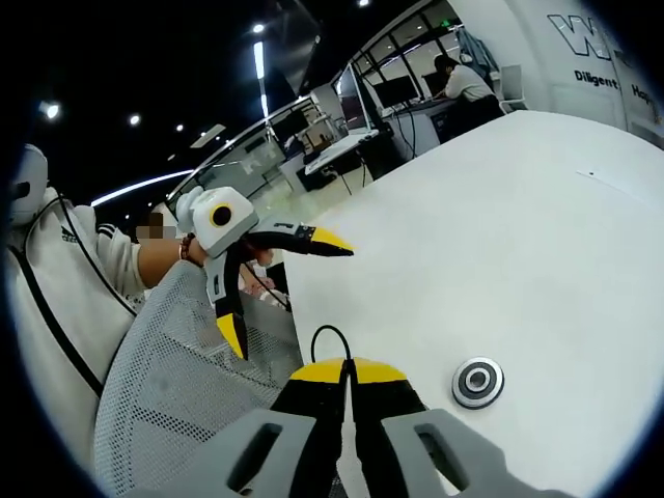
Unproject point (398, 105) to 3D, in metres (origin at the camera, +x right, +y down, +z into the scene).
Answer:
(0.680, -1.790, 2.120)

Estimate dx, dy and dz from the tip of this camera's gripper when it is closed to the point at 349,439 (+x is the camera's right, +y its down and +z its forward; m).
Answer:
(0.002, 0.103, 0.021)

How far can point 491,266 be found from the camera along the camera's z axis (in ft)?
0.69

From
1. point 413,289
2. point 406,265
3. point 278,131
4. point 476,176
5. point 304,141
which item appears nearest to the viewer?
point 413,289

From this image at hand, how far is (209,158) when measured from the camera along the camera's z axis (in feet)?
14.38

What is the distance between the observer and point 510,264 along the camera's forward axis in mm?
197

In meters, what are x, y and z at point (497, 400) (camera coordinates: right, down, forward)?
(0.123, 0.115, 0.112)

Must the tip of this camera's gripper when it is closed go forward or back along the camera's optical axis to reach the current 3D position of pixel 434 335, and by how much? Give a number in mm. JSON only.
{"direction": "forward", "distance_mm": 66}

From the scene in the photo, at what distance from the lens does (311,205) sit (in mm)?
3068

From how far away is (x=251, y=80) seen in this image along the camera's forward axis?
2770mm

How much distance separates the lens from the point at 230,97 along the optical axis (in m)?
2.93

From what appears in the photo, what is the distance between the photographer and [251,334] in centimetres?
24.8

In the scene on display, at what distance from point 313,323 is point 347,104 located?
0.80 m

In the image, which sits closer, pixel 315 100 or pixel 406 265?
pixel 406 265

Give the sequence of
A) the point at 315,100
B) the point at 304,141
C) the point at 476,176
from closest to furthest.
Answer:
the point at 476,176, the point at 304,141, the point at 315,100

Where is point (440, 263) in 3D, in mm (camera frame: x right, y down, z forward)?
(125, 10, 259)

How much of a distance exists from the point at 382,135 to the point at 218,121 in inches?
181.13

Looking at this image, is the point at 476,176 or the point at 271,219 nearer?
the point at 271,219

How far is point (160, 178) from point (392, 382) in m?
5.63

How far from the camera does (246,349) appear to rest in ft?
0.60

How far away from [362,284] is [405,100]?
107.52 inches

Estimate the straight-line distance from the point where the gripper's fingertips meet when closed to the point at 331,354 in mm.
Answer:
122

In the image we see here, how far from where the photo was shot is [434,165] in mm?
494

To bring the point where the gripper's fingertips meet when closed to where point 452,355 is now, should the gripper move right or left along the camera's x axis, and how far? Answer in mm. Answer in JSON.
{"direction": "right", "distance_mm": 96}

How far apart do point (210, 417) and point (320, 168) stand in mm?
642

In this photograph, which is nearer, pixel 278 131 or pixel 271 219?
pixel 271 219

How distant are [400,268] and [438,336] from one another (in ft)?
0.39
